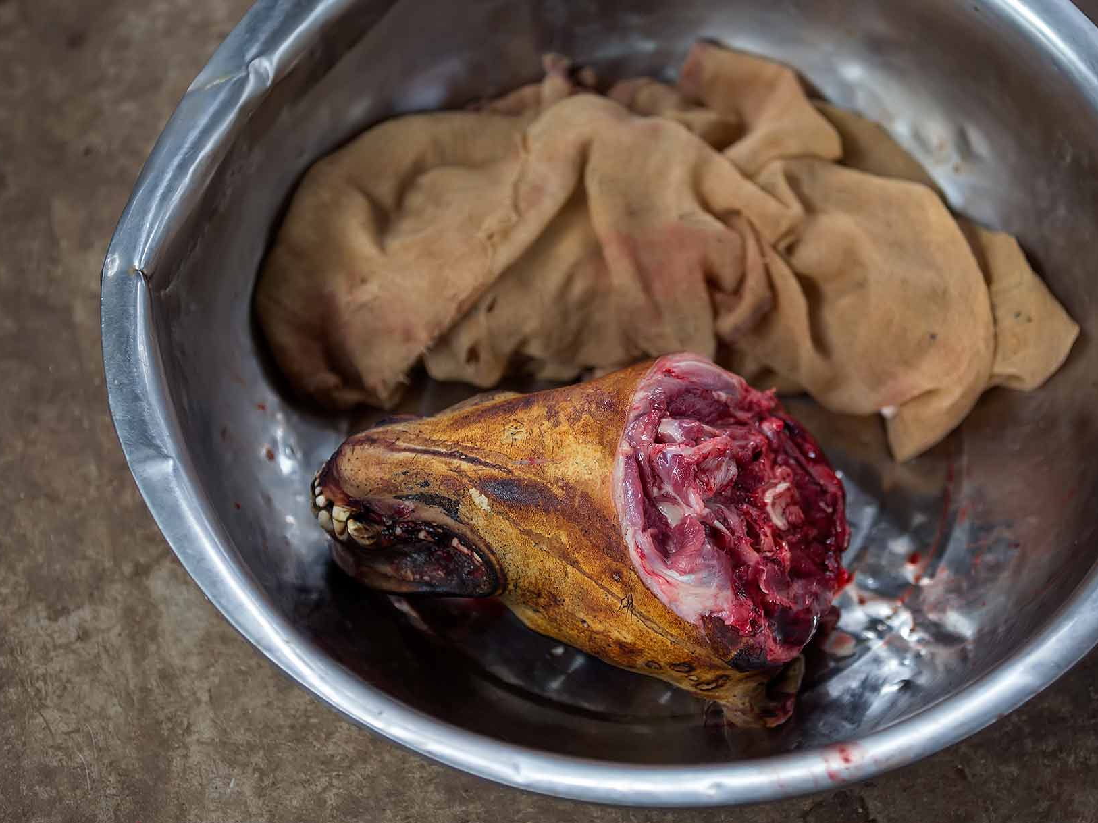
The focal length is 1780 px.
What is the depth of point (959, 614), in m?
0.705
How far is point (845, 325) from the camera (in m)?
0.724
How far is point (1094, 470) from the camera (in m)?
0.681
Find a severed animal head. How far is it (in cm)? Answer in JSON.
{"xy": [611, 524], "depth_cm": 59.7}
